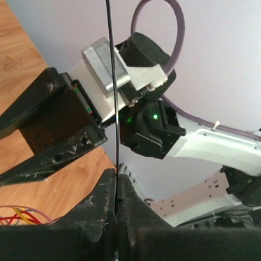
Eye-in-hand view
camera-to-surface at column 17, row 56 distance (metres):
0.666
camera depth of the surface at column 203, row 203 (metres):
0.525
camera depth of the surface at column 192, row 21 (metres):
0.740
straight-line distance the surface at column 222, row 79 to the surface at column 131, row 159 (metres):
0.393
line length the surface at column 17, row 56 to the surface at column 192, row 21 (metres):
0.463
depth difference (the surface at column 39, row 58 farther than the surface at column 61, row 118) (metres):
0.481
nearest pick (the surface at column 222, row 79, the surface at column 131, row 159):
surface at column 222, row 79
